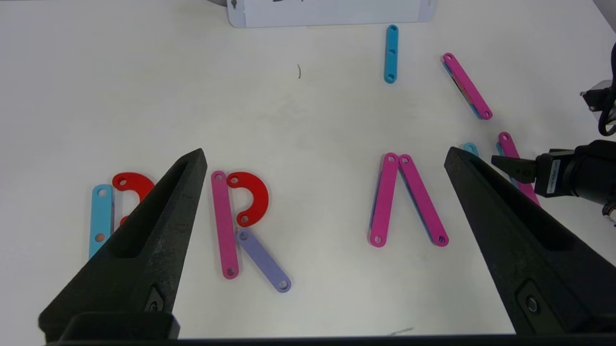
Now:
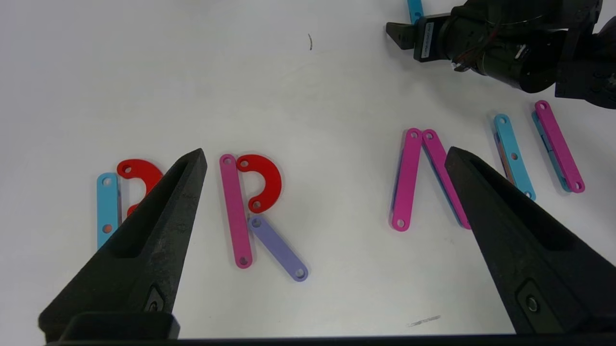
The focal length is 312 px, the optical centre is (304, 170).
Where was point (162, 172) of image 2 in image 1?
[156, 181]
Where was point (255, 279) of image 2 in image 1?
[241, 290]
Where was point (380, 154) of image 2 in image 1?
[360, 176]
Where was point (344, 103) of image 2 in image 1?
[328, 128]
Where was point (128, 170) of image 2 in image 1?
[122, 182]
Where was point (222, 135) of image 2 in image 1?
[214, 153]
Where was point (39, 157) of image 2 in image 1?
[36, 167]
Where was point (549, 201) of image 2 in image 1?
hidden
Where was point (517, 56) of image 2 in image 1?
moved
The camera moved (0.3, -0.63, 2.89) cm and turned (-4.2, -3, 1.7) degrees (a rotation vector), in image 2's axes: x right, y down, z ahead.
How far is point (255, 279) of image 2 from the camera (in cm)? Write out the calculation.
Same point in image 1: (241, 290)
Lens distortion: small
Without the rotation = (241, 290) rotated by (4.2, 3, -1.7) degrees = (262, 265)
Parallax in y = 265 - 279 = -14 px
Pixels from centre = 265 - 170 = 95 px
Depth = (focal length × move down - pixels from centre × move ahead) / parallax = (312 × (-0.63) - 95 × 2.89) / (-14) = (-196.56 - 274.55) / (-14) = -471.11 / (-14) = 33.7 cm
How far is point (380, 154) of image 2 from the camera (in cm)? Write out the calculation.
Same point in image 1: (360, 176)
Lens distortion: small
Without the rotation = (360, 176) rotated by (4.2, 3, -1.7) degrees = (377, 151)
Parallax in x = 377 - 380 = -3 px, too small to triangulate
Estimated depth ≈ 38.9 cm
